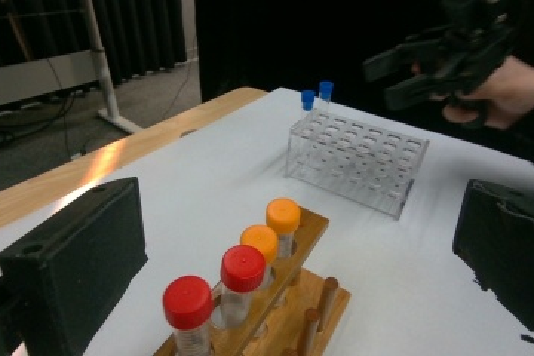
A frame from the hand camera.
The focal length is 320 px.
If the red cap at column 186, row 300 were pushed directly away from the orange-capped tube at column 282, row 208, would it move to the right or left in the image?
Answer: left
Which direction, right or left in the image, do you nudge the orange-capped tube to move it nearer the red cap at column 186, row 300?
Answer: left
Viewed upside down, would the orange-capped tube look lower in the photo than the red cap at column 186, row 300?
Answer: yes
